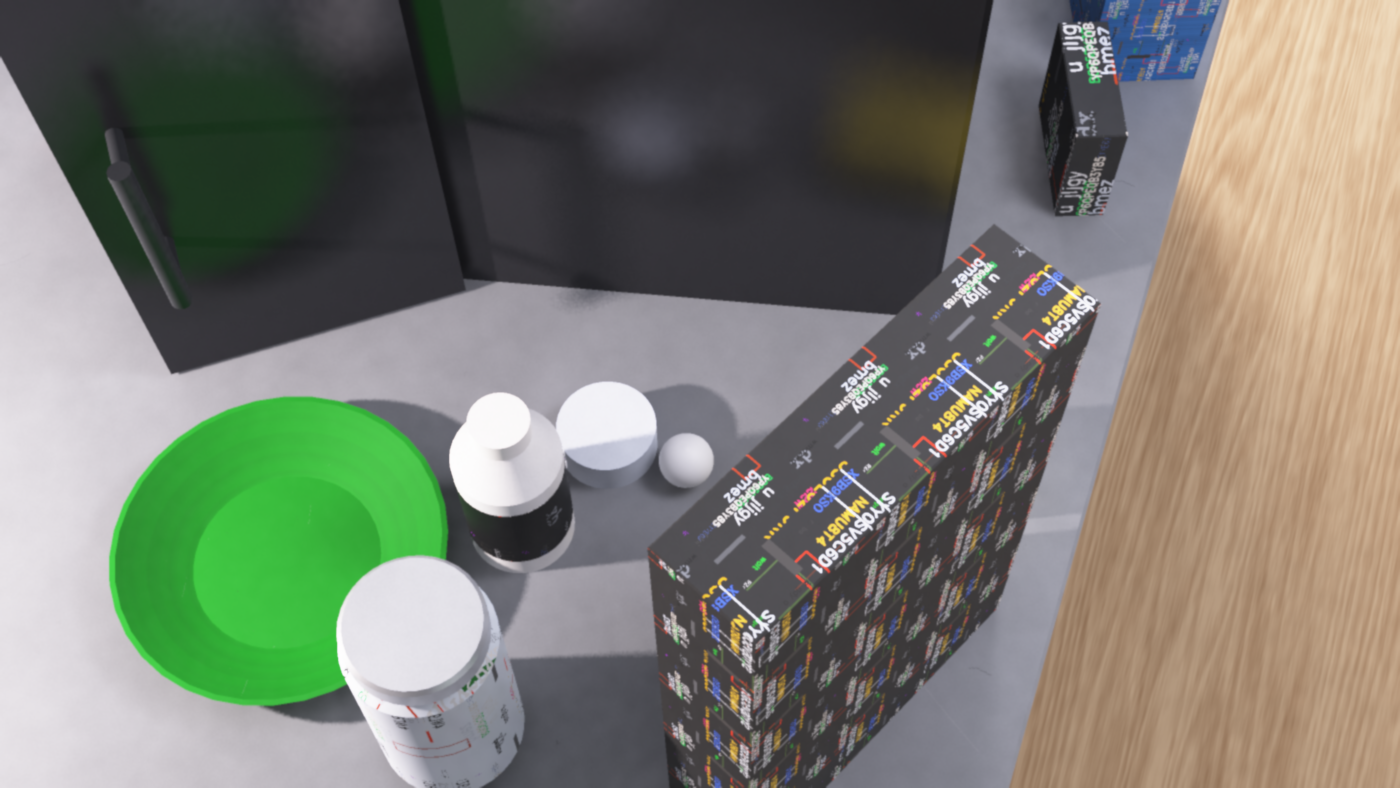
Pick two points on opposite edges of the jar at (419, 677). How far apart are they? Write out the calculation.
Physical span ≈ 6.9 cm
Opposite edges: (355, 697), (506, 652)
Apparent span = √((506 - 355)² + (697 - 652)²) = 158 px
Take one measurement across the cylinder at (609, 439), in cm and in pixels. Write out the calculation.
Physical span ≈ 5.8 cm
Opposite edges: (595, 383), (622, 486)
Apparent span = √((622 - 595)² + (486 - 383)²) = 106 px
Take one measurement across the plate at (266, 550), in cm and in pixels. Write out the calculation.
Physical span ≈ 17.3 cm
Opposite edges: (167, 677), (373, 414)
Apparent span = √((373 - 167)² + (677 - 414)²) = 334 px
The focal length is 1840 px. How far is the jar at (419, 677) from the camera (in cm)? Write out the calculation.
Distance from the camera = focal length × physical span / apparent span = 1840 × 6.9 / 158 = 80.4 cm
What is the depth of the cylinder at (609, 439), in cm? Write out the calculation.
Distance from the camera = focal length × physical span / apparent span = 1840 × 5.8 / 106 = 100.7 cm
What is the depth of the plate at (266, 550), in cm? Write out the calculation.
Distance from the camera = focal length × physical span / apparent span = 1840 × 17.3 / 334 = 95.3 cm
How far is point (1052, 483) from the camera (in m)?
0.986
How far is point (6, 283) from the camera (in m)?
1.056
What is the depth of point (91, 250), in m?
1.066
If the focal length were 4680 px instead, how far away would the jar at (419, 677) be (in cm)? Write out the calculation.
Distance from the camera = focal length × physical span / apparent span = 4680 × 6.9 / 158 = 204.4 cm
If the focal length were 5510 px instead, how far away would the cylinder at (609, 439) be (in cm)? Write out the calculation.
Distance from the camera = focal length × physical span / apparent span = 5510 × 5.8 / 106 = 301.5 cm
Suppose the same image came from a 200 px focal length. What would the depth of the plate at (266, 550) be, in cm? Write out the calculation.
Distance from the camera = focal length × physical span / apparent span = 200 × 17.3 / 334 = 10.4 cm
